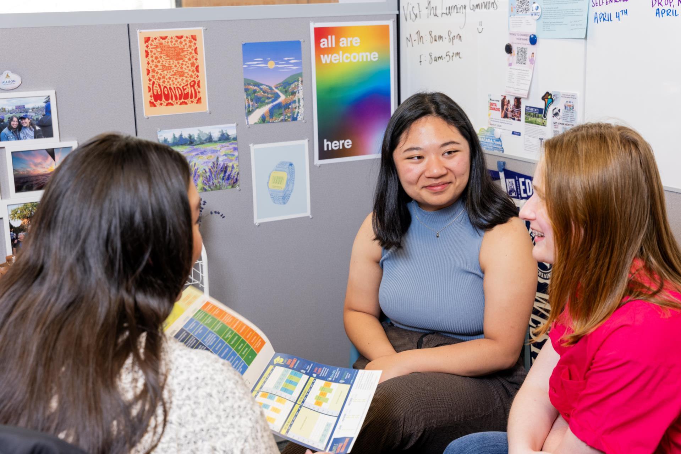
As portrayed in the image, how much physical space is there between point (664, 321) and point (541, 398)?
41 centimetres

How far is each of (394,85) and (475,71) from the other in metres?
0.43

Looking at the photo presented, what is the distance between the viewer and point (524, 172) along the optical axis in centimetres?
195

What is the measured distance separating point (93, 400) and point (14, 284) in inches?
8.4

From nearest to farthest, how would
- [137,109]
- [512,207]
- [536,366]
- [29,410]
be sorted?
1. [29,410]
2. [536,366]
3. [512,207]
4. [137,109]

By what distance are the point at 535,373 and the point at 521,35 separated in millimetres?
968

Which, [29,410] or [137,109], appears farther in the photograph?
[137,109]

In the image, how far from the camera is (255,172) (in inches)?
88.3

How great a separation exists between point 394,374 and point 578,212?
69 cm

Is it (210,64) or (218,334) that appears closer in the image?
(218,334)

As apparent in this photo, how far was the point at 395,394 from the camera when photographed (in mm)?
1504

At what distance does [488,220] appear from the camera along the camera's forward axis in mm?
1677

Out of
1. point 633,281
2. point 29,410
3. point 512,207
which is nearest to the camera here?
point 29,410

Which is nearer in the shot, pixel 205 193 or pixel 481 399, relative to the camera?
pixel 481 399

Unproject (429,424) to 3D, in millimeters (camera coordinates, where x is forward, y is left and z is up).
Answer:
(1499, -201, -445)

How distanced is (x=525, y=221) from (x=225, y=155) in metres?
0.97

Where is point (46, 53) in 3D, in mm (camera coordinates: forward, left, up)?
(1895, 837, 493)

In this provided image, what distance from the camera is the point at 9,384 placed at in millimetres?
813

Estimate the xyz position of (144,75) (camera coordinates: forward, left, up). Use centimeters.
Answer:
(203, 60, 46)

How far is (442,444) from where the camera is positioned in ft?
5.06

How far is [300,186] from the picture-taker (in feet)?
7.64

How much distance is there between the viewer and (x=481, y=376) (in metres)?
1.64

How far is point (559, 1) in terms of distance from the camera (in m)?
1.71
